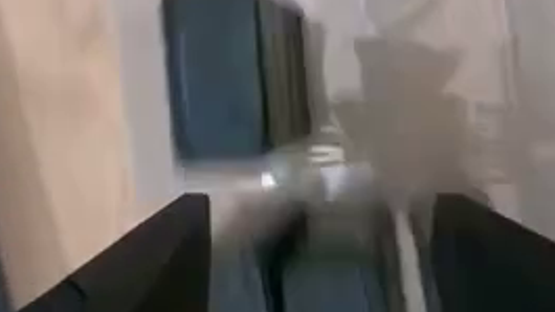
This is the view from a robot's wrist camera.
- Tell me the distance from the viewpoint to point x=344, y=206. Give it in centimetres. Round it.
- About 29 centimetres.
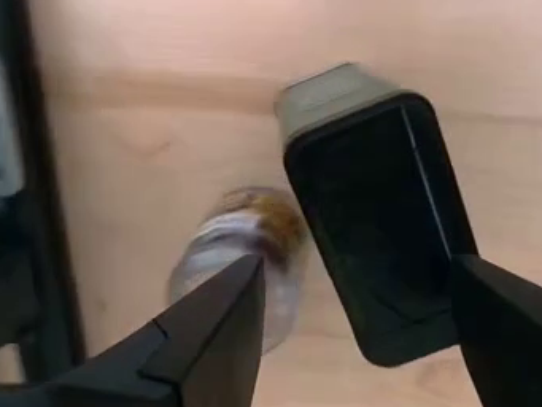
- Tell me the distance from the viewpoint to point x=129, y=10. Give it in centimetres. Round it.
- About 18 centimetres.
